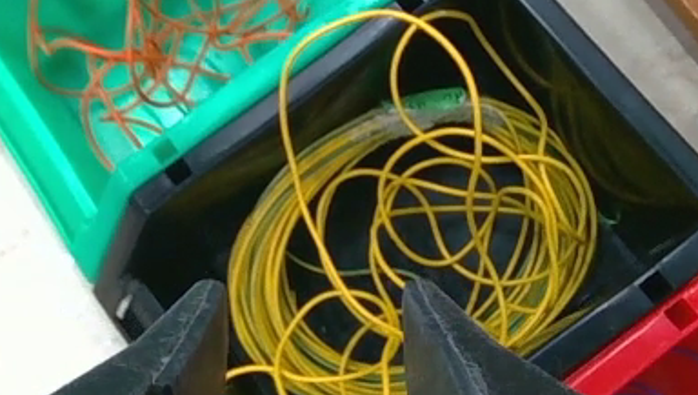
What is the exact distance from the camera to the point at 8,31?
1.011 ft

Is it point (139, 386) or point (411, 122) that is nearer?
point (139, 386)

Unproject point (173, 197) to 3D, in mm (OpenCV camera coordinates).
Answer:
(-54, 0, 242)

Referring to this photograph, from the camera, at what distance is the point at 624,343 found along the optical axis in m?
0.216

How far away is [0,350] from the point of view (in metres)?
0.319

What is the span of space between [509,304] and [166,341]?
7.85 inches

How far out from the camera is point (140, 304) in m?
0.271

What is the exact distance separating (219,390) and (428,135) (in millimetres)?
165

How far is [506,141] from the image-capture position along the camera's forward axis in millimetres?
286

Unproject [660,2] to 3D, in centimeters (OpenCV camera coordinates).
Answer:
(12.6, -7.9, 32.5)

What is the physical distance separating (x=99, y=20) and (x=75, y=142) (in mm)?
68

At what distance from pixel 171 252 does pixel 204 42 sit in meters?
0.105

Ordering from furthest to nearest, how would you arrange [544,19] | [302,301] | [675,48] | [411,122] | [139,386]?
[675,48] → [302,301] → [411,122] → [544,19] → [139,386]

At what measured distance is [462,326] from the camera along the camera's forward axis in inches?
4.60

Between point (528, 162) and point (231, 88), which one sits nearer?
point (231, 88)

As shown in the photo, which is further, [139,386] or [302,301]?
[302,301]

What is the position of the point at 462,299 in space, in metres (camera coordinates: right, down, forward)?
(0.042, 0.038, 0.295)

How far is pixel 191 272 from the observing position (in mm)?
295

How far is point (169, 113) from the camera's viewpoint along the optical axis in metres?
0.328

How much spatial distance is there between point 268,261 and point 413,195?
2.37 inches

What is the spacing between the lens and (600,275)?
0.967 ft

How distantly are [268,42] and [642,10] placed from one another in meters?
0.153

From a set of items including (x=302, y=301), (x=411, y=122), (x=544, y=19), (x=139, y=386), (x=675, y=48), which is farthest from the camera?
(x=675, y=48)
